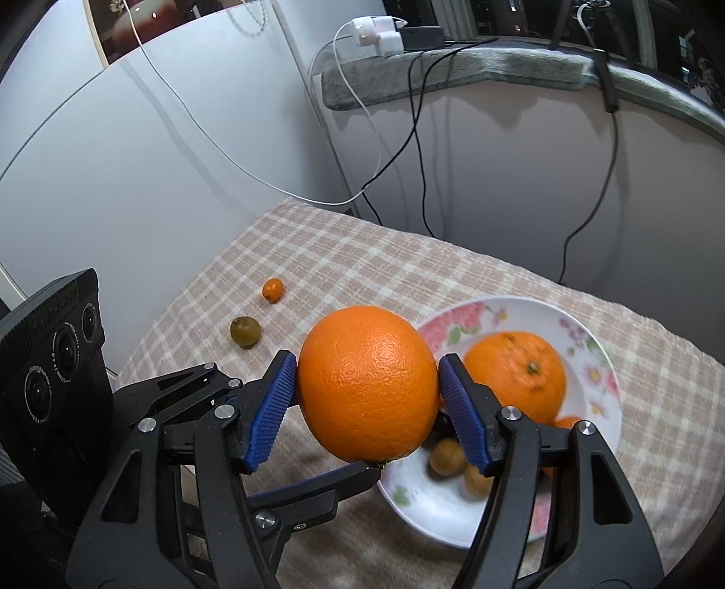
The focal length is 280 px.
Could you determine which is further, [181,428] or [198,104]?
[198,104]

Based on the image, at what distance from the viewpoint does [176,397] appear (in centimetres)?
12.4

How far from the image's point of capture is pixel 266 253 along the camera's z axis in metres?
0.388

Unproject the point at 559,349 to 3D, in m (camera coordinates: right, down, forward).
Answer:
(0.144, 0.047, 0.166)

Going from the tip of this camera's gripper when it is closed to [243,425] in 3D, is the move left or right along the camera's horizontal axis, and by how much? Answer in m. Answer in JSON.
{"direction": "left", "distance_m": 0.037}

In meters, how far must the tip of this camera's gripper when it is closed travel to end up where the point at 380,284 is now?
0.163

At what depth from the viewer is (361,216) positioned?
642mm

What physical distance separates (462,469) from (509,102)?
371 millimetres

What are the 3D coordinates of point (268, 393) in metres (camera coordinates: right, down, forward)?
(-0.033, 0.036, 0.087)

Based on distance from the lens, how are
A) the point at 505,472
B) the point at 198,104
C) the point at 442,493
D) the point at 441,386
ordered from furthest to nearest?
the point at 198,104
the point at 442,493
the point at 441,386
the point at 505,472

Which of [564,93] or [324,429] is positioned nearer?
[324,429]

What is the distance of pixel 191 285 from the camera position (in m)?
0.396

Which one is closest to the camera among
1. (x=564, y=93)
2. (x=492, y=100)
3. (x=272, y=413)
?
(x=272, y=413)

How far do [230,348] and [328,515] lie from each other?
25.4 centimetres

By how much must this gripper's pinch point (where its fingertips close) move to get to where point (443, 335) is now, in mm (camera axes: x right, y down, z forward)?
(58, 0, 73)

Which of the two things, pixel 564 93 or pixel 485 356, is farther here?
pixel 564 93

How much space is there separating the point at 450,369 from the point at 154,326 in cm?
45.4

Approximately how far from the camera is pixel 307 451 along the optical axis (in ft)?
0.633

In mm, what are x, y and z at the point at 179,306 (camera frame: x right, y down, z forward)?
(-291, 32, 368)

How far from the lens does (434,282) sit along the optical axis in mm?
270

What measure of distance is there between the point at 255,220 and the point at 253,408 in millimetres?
457

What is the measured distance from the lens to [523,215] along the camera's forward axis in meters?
0.359

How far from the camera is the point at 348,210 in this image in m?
0.620

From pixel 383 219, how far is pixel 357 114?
241mm

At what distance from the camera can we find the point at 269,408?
83 millimetres

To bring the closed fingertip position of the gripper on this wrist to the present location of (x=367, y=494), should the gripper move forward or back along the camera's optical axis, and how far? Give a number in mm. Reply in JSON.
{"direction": "forward", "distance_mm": 30}

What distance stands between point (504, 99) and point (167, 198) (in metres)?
0.488
